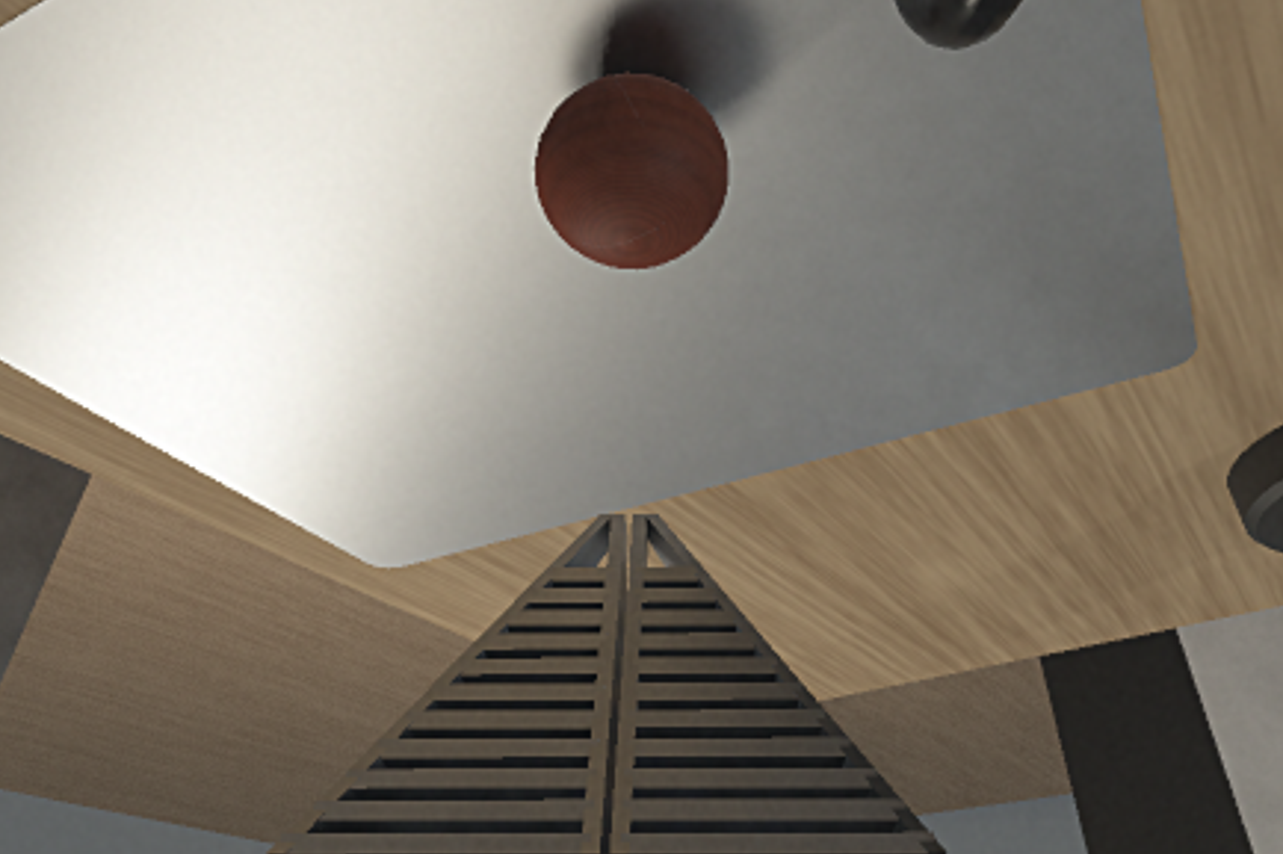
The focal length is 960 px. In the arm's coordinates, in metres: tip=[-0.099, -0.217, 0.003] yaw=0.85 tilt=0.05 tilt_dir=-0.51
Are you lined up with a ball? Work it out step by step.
Ball: pixel (631, 169)
Spot straight below the gripper: (641, 124)
Gap right in the picture ≈ -0.002 m
Gap up in the picture ≈ -0.006 m
Picture right, in the arm's axes = (cos(yaw), sin(yaw)) = (cos(0.85), sin(0.85)) = (0.660, 0.751)
Picture up, in the arm's axes = (-sin(yaw), cos(yaw)) = (-0.751, 0.660)
Move = gap right * picture right + gap up * picture up = -0.002 * (0.660, 0.751) + (-0.006) * (-0.751, 0.660) = (0.003, -0.005) m
Target = tip + move = (-0.099, -0.217) + (0.003, -0.005) = (-0.096, -0.222) m
Distance to move = sqrt(0.003^2 + (-0.005)^2) = 0.006 m
Lined up (within 0.02 m)? 0.006 < 0.02, so yes
